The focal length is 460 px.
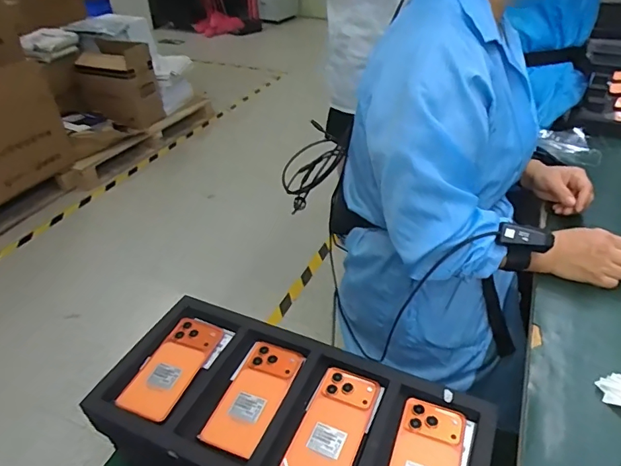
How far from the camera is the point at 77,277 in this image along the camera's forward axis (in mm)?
1835

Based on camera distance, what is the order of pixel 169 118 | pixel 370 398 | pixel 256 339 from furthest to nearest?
pixel 169 118
pixel 256 339
pixel 370 398

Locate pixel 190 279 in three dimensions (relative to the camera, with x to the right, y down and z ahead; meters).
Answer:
(-0.545, 0.209, 2.080)

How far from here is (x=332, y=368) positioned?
632 millimetres

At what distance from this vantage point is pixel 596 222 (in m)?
0.817

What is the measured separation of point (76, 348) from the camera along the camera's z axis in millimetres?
1658

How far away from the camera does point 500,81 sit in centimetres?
66.1

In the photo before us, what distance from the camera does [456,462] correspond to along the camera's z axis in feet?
1.735

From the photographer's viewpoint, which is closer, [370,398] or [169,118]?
[370,398]

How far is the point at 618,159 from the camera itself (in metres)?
0.966

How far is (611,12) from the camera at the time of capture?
1569 mm

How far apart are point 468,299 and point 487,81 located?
1.218 ft

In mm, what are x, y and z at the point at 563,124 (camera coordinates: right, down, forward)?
(593, -253, 1071)

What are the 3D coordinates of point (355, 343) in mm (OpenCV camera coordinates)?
(97, 238, 983)

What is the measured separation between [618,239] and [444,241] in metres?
0.249

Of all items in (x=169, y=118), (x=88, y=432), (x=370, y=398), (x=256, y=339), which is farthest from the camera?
(x=169, y=118)

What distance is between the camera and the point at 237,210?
2310mm

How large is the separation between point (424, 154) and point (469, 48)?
0.149 metres

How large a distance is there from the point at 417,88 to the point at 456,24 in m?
0.122

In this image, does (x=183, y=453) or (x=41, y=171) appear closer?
(x=183, y=453)

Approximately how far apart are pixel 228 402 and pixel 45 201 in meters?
1.862

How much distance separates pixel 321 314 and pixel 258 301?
36.9 centimetres

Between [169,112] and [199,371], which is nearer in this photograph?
[199,371]
